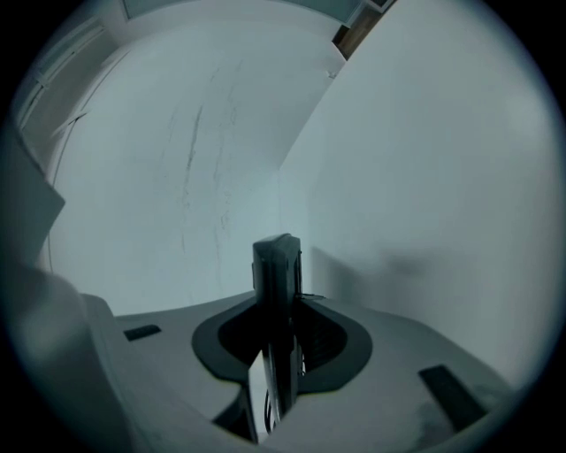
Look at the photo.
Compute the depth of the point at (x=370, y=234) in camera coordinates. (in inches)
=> 5.0
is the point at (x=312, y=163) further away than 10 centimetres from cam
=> Yes
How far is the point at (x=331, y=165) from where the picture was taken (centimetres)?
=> 18.1
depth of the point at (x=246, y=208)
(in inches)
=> 17.2
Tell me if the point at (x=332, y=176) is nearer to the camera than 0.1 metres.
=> No
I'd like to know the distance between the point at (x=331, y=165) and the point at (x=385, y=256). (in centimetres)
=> 14.0
